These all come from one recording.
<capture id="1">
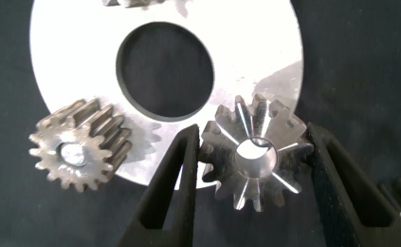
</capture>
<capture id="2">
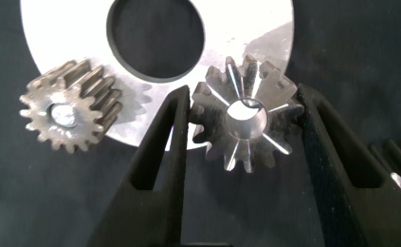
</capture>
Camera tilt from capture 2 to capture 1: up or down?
up

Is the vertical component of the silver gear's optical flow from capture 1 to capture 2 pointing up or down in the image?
up

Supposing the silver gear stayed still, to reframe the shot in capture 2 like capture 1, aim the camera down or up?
up

